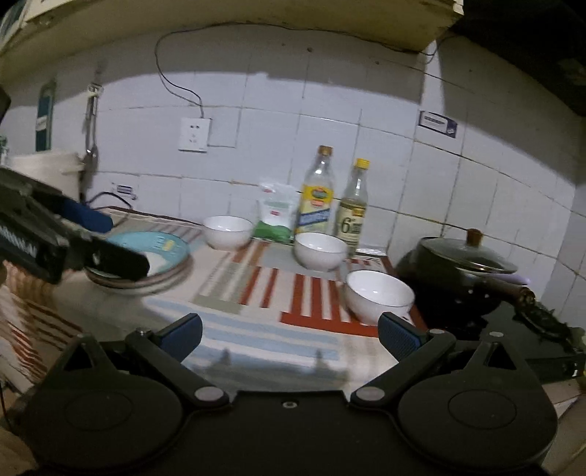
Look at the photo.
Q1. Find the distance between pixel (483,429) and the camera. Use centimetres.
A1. Roughly 3.7 cm from the viewpoint.

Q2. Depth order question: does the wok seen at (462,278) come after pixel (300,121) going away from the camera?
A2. no

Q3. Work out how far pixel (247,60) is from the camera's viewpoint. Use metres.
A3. Pixel (247,60) sits about 0.576 m away.

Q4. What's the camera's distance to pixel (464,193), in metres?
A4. Roughly 0.651 m from the viewpoint.

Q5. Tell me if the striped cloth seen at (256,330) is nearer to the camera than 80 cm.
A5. yes

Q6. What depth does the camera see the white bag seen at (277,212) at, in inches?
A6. Around 27.1 in.

